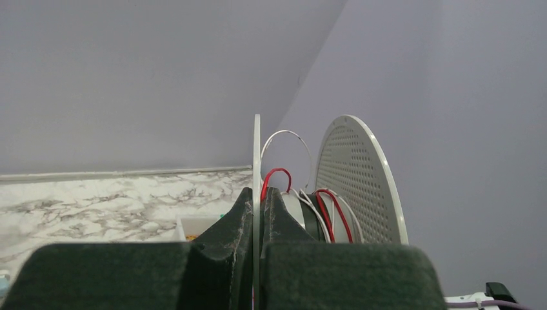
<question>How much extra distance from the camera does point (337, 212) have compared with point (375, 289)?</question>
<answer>16.9 cm</answer>
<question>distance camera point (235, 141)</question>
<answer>104.2 cm</answer>
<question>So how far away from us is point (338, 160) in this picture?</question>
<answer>21.5 cm</answer>
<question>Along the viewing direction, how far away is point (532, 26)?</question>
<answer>60.8 cm</answer>
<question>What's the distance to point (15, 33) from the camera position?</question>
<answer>50.5 cm</answer>
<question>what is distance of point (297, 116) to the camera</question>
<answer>107.3 cm</answer>
